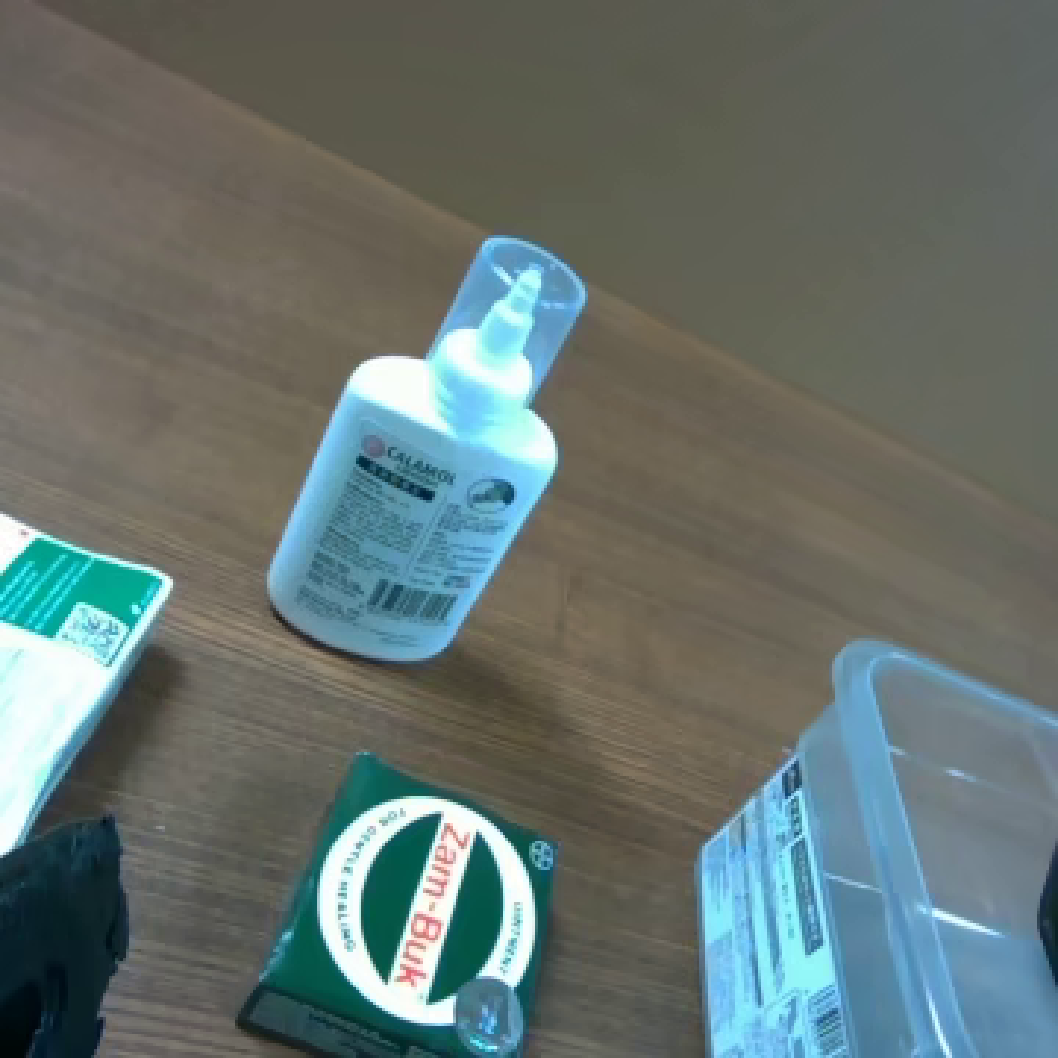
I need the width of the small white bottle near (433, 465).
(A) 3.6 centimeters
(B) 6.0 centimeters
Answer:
(B)
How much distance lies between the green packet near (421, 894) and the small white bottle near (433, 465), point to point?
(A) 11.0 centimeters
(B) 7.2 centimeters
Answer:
(A)
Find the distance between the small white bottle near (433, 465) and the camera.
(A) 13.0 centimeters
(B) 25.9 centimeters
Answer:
(B)
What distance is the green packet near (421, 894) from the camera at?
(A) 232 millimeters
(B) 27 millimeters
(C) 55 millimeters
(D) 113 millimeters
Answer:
(A)
